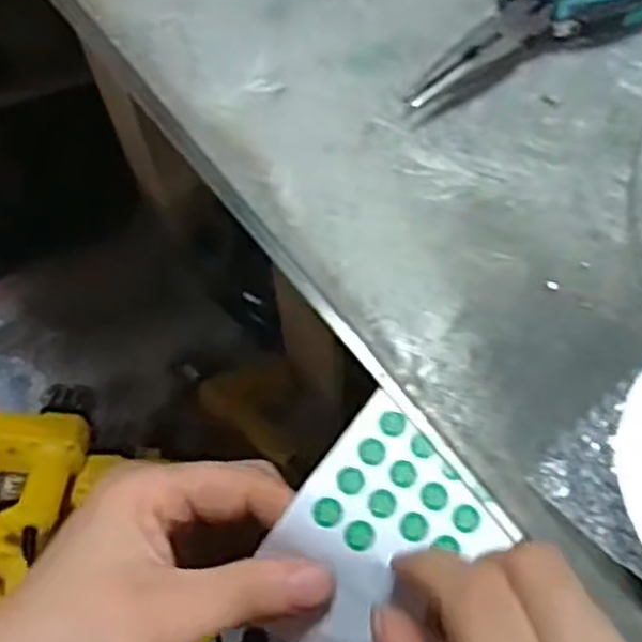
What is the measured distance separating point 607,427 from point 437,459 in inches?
2.30

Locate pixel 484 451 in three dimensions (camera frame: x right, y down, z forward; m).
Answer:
(0.057, 0.045, 0.277)

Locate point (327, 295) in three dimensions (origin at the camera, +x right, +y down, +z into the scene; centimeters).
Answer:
(0.4, -0.9, 29.8)

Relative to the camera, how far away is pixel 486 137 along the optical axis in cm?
32.8

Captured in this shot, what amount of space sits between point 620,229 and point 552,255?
0.099ft

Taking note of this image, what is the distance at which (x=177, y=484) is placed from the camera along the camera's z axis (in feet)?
0.881

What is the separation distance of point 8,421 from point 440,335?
70.8 cm

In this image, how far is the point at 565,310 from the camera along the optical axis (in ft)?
0.972

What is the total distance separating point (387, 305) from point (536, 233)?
6.6 cm

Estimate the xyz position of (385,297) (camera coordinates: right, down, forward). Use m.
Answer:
(0.025, -0.008, 0.300)

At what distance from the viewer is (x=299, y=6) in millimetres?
355

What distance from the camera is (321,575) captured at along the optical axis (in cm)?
26.4

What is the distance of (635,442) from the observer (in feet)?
0.842

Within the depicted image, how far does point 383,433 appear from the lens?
280 mm

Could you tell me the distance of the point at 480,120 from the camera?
33.0 cm

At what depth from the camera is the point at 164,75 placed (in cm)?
33.8
